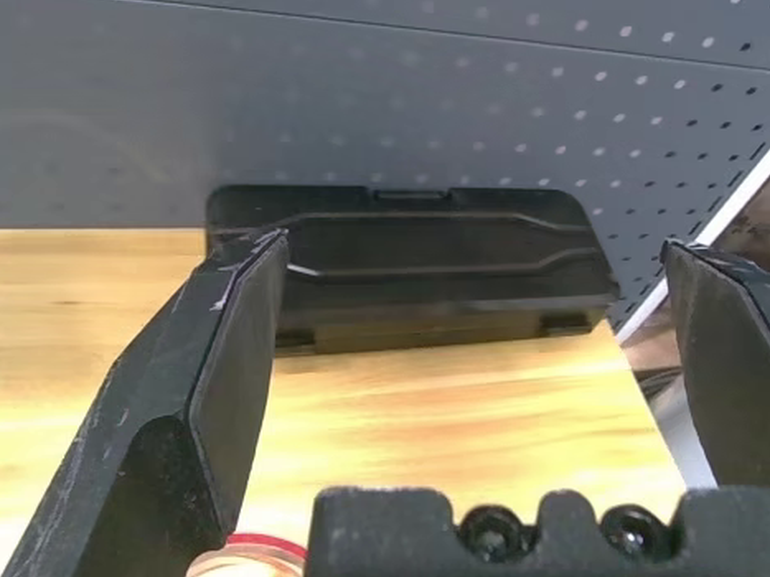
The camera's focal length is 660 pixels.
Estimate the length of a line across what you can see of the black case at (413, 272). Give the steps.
True span ≈ 8.2 cm
Edge pixels: (413, 192), (413, 345)
Apparent span = 345 - 192 = 153 px
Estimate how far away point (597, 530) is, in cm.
6.3
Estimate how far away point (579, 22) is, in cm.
30.1
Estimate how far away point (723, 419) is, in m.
0.099
